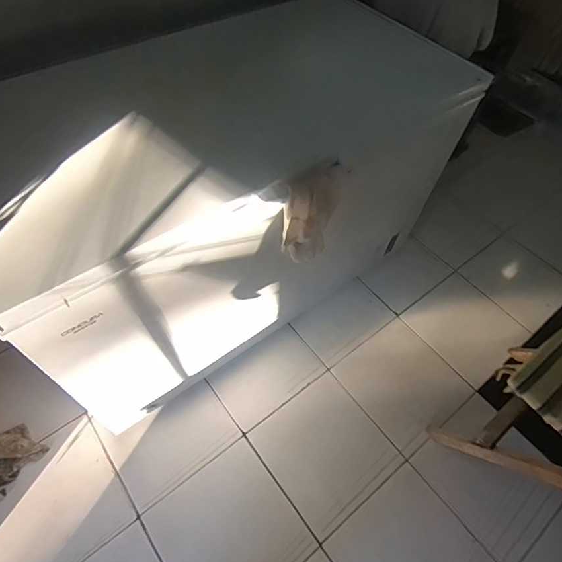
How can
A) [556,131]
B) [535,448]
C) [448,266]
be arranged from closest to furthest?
[535,448], [448,266], [556,131]

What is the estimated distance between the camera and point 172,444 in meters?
1.295

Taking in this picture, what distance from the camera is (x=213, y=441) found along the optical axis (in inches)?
51.80

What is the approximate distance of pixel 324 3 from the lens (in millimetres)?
1243

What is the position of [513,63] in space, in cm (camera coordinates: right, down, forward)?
(134.2, -125.7, 233.8)

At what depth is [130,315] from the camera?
845mm

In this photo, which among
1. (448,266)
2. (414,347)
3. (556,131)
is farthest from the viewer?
(556,131)

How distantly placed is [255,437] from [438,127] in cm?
116.9

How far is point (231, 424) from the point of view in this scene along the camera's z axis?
133.8 cm

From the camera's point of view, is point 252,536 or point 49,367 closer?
point 49,367

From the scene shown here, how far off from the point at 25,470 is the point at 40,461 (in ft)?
0.155

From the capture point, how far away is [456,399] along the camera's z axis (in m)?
1.479

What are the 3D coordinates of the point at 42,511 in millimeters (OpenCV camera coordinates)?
(-693, 670, 1110)

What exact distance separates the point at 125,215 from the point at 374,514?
1165 millimetres

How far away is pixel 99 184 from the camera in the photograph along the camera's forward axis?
2.644 feet

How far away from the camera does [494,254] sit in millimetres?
1913

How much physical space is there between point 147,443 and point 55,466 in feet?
0.934

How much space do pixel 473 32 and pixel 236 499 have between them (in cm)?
176.0

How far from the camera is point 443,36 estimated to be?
131.4 centimetres

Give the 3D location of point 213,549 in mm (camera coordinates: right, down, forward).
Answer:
(-206, 808, 1177)

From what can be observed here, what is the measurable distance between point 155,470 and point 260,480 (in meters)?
0.343

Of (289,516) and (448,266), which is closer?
(289,516)

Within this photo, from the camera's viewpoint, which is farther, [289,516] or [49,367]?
[289,516]
